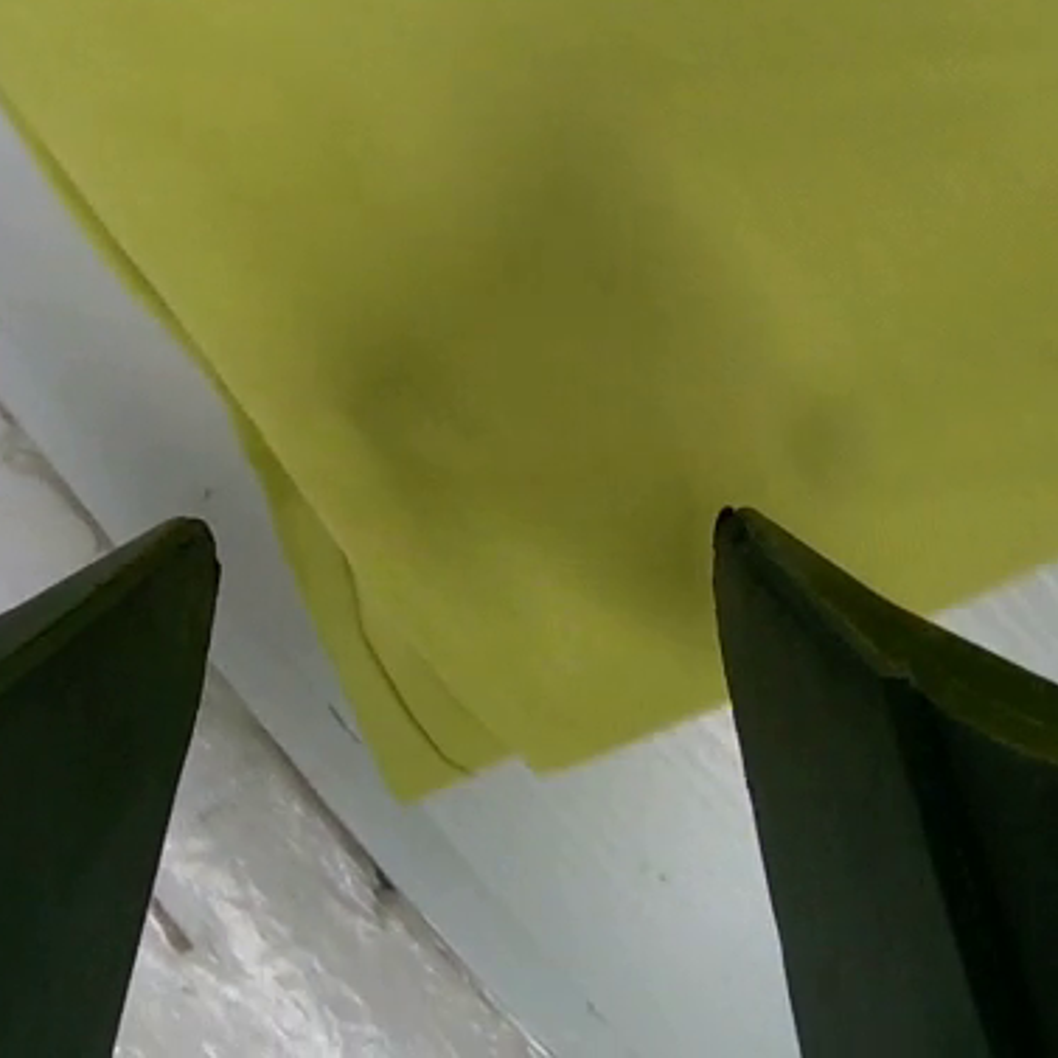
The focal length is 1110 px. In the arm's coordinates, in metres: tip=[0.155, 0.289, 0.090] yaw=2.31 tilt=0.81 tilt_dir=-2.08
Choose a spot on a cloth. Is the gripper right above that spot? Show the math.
Cloth: at (843, 124)
Where the gripper would land: (547, 480)
Offset right in the image ≈ 0.047 m
Offset up in the image ≈ 0.056 m
Image right, in the arm's axes = (cos(yaw), sin(yaw)) = (cos(2.31), sin(2.31)) = (-0.674, 0.739)
Image up, in the arm's axes = (-sin(yaw), cos(yaw)) = (-0.739, -0.674)
Move = offset right · image right + offset up · image up = 0.047 · (-0.674, 0.739) + 0.056 · (-0.739, -0.674) = (-0.073, -0.003) m
Goal = tip + move = (0.155, 0.289) + (-0.073, -0.003) = (0.082, 0.286) m
Length of the move = √((-0.073)² + (-0.003)²) = 0.073 m
Lined up (within 0.02 m)? 0.073 ≥ 0.02, so no
